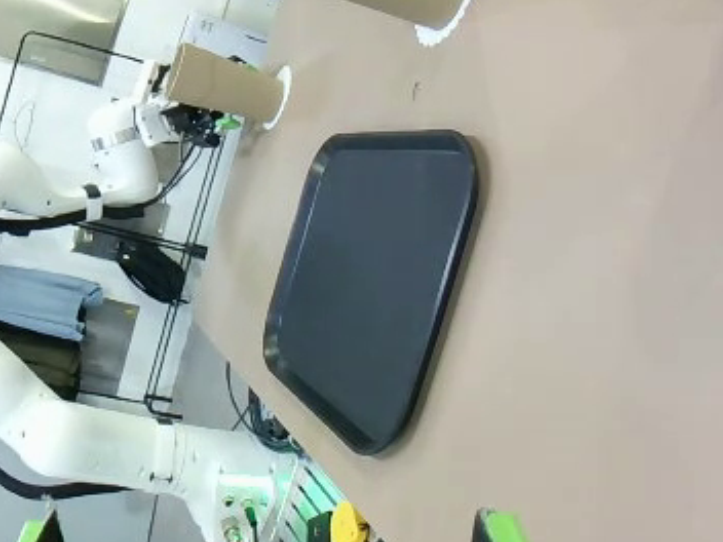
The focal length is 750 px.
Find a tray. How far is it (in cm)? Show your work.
Location: (387, 286)
Opposite edges: (327, 425), (412, 131)
Apparent size = √((412 - 327)² + (425 - 131)²) = 306 px
Physical size ≈ 26.5 cm
Depth = focal length × physical size / apparent size = 750 × 26.5 / 306 = 65.0 cm
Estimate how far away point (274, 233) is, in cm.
92.8
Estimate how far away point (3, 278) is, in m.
4.085
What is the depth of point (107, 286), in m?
4.456
